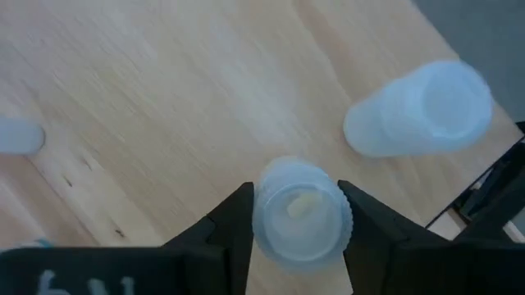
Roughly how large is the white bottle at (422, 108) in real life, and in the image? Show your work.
True size ≈ 6.4 cm
Edges: (344, 120), (491, 99)
Apparent size = √((491 - 344)² + (120 - 99)²) = 148 px
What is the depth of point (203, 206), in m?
0.143
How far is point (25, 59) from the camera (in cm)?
28.8
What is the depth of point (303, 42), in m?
0.152
